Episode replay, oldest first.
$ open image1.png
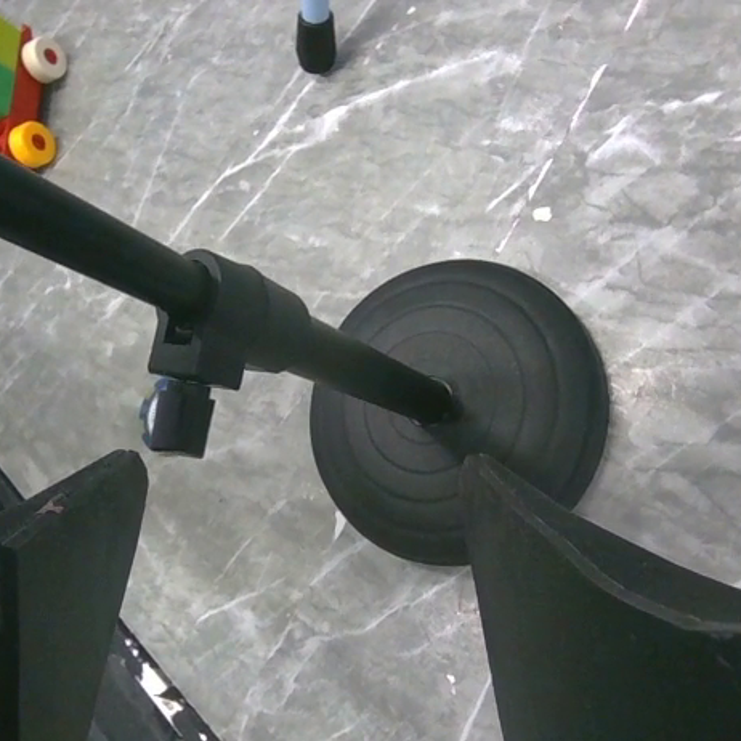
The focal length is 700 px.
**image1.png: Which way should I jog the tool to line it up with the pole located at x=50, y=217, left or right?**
left

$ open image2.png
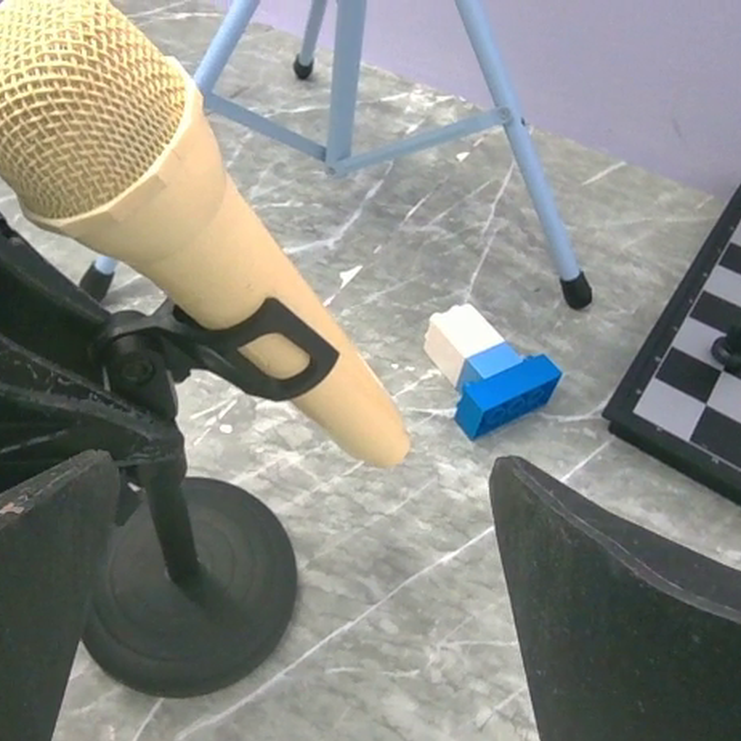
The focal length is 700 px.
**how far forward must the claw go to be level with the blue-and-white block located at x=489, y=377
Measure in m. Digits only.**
0.195

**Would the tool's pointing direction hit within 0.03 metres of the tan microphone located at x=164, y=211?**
no

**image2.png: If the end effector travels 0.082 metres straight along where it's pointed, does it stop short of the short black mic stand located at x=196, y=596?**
no

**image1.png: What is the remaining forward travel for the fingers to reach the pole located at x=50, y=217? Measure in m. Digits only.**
0.012

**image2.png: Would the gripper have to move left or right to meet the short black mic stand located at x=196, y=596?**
left

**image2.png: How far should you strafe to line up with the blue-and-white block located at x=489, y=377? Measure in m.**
right by 0.106

